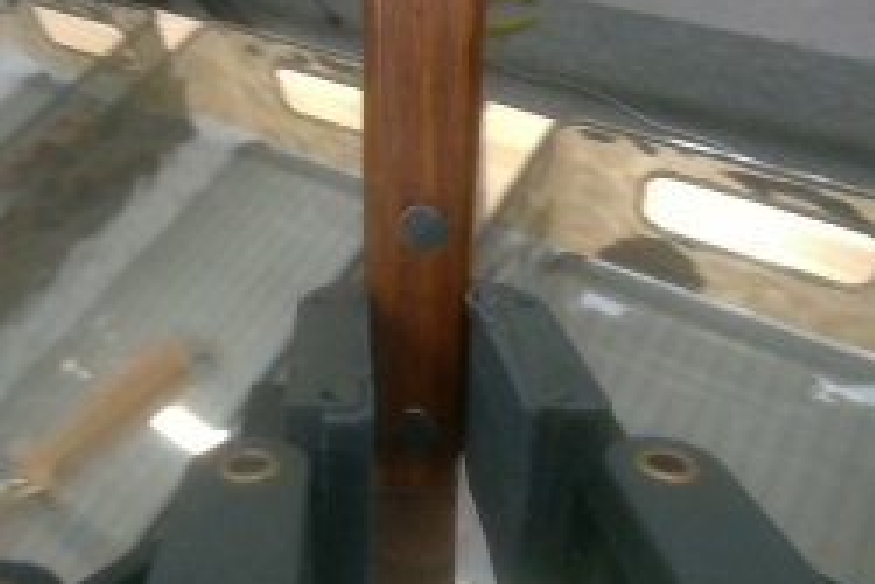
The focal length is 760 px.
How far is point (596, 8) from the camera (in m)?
1.65
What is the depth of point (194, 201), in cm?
40.5
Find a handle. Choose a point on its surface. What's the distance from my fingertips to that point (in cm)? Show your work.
Where the fingertips would meet: at (409, 334), depth ≈ 11.2 cm
Handle: at (152, 368), depth ≈ 32.9 cm
Ahead = object depth - fingertip depth = 32.9 - 11.2 = 21.7 cm
Right of the fingertips ≈ -9.4 cm
Down from the fingertips ≈ 2.8 cm
Straight-line distance = √(ahead² + right² + down²) = √(21.7² + (-9.4)² + 2.8²) = 23.8 cm
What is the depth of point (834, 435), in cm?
27.6
